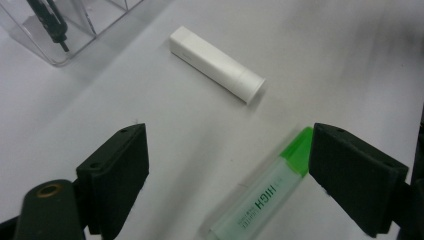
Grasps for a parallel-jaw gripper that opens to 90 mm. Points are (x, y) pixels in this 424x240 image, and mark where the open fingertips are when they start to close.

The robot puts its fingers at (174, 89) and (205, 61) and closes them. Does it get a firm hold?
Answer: No

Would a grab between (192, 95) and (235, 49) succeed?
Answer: Yes

